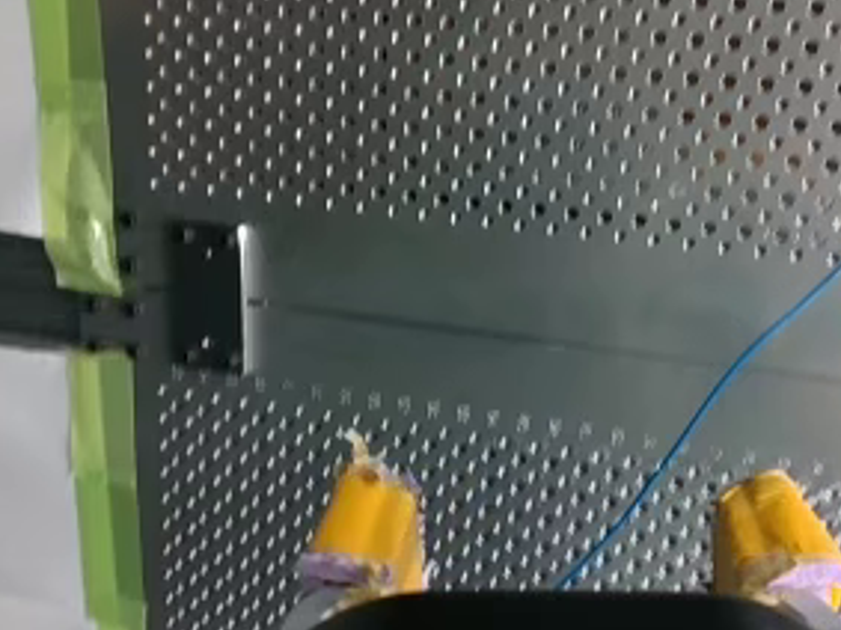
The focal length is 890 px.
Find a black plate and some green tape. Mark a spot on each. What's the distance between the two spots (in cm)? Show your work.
Black plate: pixel (203, 298), depth ≈ 57.9 cm
Green tape: pixel (69, 161), depth ≈ 57.5 cm
Gap in the image plane ≈ 12.1 cm
Depth gap = 57.9 - 57.5 = 0.4 cm
Straight-line distance = sqrt(gap in the image plane^2 + depth gap^2) = sqrt(12.1^2 + 0.4^2) = 12.1 cm
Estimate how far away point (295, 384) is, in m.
0.59
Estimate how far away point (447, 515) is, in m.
0.59
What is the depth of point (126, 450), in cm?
62.6
